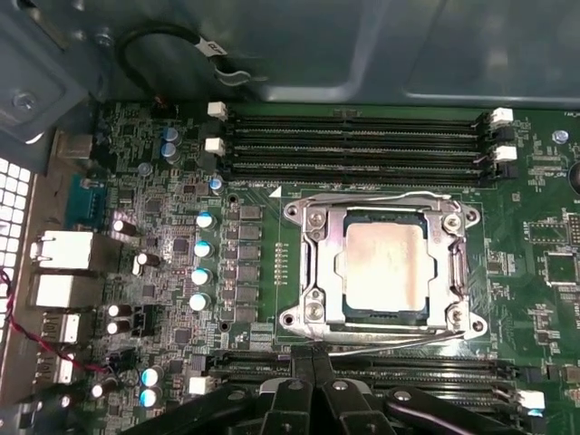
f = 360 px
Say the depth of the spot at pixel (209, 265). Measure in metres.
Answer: 0.186 m
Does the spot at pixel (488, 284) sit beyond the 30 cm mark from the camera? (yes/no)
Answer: no
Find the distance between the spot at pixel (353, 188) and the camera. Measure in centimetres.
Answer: 19.2 cm
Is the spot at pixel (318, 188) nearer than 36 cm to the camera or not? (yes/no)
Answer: yes
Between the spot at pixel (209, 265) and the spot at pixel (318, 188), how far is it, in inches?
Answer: 2.8 in
